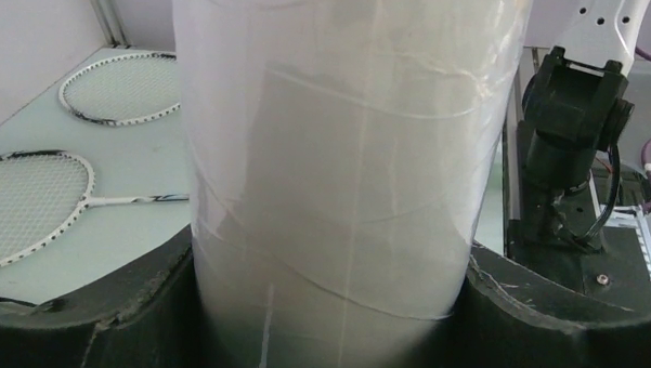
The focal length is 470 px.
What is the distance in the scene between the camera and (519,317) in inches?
2.58

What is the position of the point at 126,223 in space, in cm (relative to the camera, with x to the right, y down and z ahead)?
(-21.8, 4.3, 51.7)

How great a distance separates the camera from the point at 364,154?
0.064 metres

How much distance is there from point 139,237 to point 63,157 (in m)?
0.206

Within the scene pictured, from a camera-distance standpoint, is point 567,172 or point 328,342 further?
point 567,172

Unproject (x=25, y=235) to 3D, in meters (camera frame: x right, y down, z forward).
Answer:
(-0.326, 0.055, 0.513)

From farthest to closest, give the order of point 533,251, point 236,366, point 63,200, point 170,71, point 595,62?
point 170,71
point 63,200
point 533,251
point 595,62
point 236,366

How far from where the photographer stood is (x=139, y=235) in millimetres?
503

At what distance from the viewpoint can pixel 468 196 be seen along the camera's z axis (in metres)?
0.077

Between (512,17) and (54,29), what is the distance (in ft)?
2.962

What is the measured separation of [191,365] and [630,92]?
712 millimetres

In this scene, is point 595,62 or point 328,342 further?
point 595,62

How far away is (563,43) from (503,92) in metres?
0.390

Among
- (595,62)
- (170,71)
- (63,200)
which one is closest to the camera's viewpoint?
(595,62)

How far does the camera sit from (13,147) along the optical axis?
0.641 meters

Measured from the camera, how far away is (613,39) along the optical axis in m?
0.376

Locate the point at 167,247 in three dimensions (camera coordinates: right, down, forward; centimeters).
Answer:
(-3.6, 1.4, 10.6)

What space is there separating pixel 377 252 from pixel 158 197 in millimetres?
509

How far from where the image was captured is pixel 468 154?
0.071 meters

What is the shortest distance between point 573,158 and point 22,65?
2.613ft

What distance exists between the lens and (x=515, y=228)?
1.521ft

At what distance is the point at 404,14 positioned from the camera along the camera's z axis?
56 millimetres

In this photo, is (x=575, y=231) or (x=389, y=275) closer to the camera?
(x=389, y=275)
